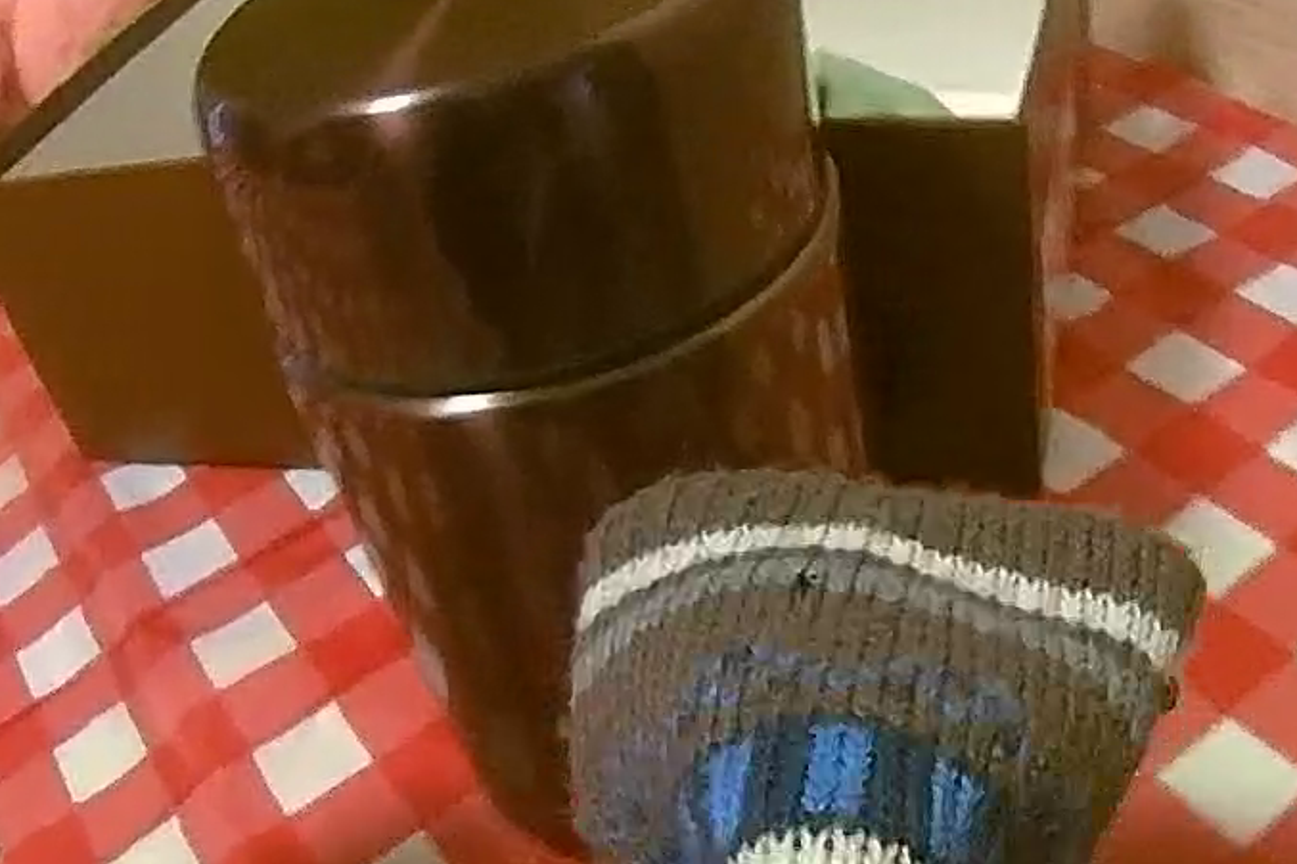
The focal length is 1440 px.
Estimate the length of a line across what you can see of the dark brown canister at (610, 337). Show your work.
Real span ≈ 9.9 cm
Edges: (317, 440), (834, 260)
Apparent span = √((834 - 317)² + (440 - 260)²) = 547 px
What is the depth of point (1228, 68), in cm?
55.2
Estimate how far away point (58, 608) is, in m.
0.42
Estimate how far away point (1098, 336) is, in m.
0.45
